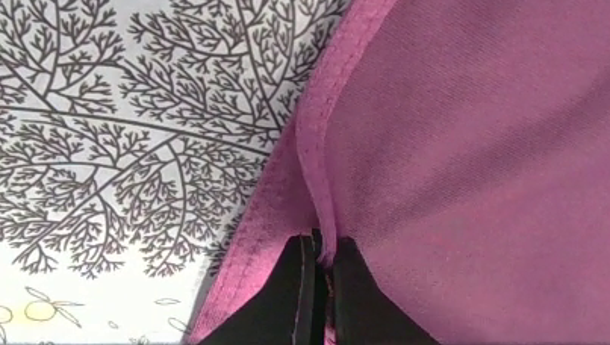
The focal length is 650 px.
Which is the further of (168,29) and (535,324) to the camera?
(535,324)

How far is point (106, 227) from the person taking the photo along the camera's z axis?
0.466ft

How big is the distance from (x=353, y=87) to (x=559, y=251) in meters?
0.086

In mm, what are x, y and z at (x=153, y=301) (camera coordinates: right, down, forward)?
(-36, 31, 158)

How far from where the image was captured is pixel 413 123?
0.140 m

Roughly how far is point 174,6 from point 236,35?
1.2cm

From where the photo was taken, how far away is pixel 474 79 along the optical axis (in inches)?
5.39

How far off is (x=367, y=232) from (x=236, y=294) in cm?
3.5

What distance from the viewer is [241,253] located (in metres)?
0.153

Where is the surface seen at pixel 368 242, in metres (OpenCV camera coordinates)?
(0.016, 0.017, 0.158)

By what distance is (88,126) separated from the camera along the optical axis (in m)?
0.127

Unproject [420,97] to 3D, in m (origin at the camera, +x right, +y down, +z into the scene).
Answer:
(0.025, -0.016, 0.137)

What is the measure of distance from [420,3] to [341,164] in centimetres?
3.9

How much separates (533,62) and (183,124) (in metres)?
0.075

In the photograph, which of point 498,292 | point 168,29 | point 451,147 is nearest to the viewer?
point 168,29

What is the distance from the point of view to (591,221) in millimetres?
174

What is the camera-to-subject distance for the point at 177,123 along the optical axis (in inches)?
5.14

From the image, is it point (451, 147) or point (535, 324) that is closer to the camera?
point (451, 147)

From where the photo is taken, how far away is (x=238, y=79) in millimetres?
127

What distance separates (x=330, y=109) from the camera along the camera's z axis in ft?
0.439

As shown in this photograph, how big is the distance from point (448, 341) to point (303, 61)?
104mm

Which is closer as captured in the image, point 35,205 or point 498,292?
point 35,205

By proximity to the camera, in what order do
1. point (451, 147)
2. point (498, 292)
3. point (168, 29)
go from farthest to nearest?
point (498, 292) → point (451, 147) → point (168, 29)
